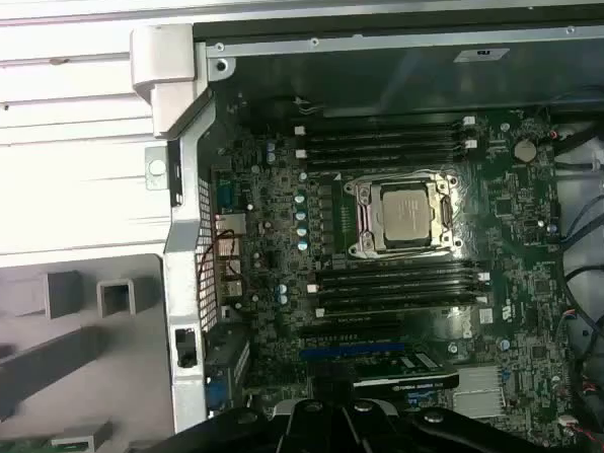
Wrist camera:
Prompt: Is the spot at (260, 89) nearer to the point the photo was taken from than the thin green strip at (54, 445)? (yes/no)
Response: Yes.

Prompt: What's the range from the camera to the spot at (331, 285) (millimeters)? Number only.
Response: 351

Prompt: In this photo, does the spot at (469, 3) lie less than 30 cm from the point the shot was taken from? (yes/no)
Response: No.

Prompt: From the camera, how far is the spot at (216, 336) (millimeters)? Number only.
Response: 296

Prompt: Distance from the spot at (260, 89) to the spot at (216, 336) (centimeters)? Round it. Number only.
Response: 18

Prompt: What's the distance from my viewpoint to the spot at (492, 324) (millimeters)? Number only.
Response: 358

